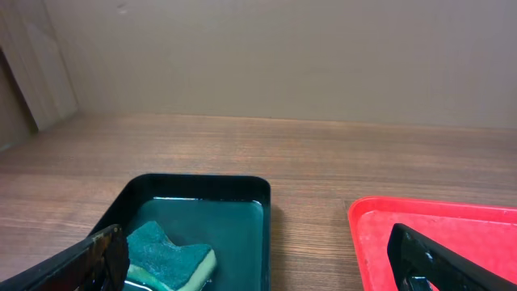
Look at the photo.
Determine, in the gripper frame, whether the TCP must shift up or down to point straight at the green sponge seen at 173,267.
Down
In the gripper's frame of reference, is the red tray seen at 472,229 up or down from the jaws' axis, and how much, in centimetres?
Down by 15.9 cm
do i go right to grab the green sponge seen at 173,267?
Nope
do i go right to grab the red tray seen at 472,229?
Yep
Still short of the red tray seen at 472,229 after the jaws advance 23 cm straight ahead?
Nope
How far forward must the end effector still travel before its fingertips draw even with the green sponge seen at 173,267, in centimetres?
Approx. 9.8 cm
